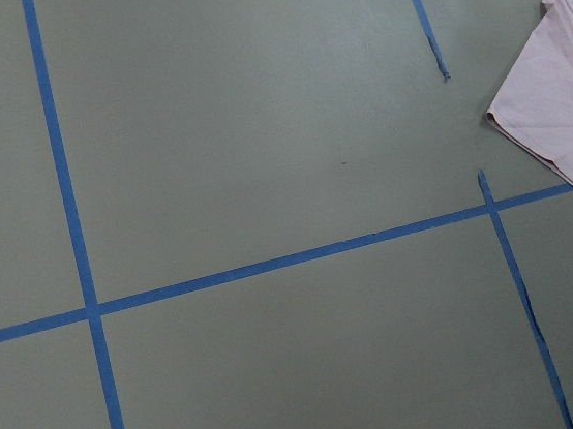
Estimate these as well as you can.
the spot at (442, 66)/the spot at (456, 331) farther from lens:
the spot at (442, 66)
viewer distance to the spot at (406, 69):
52.9 cm
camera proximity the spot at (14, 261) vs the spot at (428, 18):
the spot at (14, 261)
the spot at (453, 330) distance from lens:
46.8 cm
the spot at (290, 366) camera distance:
42.5 cm
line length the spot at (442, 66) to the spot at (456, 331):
28.5 cm
